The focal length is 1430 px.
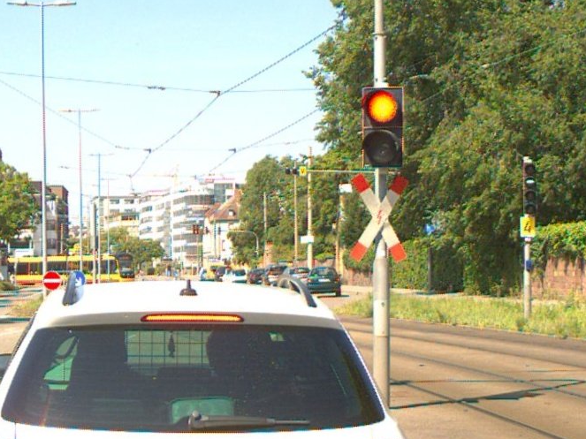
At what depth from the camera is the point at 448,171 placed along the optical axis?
5384 cm

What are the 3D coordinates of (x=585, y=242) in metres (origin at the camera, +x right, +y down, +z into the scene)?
(9.31, 0.70, 46.65)

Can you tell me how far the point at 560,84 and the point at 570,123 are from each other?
1866 millimetres

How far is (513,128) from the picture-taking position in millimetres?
53307

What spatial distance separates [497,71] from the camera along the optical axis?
5490cm

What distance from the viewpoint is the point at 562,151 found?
173 feet

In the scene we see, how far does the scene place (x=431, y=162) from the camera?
5415 centimetres

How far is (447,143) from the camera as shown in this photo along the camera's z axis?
53.9 meters

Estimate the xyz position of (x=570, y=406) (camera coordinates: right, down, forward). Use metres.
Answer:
(2.66, 1.72, 13.98)

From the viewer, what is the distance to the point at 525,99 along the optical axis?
176ft

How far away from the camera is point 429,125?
5871cm

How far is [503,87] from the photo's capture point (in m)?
58.1

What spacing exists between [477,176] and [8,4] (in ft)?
59.1

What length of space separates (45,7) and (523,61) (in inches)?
732

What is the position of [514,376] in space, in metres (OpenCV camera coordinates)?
(2.69, 1.84, 17.72)

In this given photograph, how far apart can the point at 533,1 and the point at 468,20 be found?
5.64 meters
